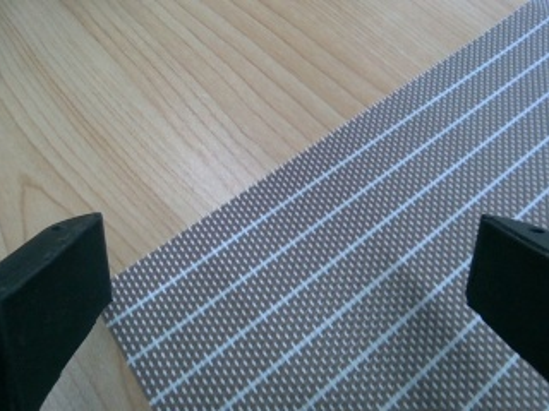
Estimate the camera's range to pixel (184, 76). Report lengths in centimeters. 15.7
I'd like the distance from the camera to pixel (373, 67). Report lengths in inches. 6.3
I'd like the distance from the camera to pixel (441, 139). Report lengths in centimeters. 14.2
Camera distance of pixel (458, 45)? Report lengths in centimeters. 16.8
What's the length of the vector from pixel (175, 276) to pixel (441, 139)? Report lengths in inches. 4.2
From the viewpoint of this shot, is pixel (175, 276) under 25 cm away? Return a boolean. True
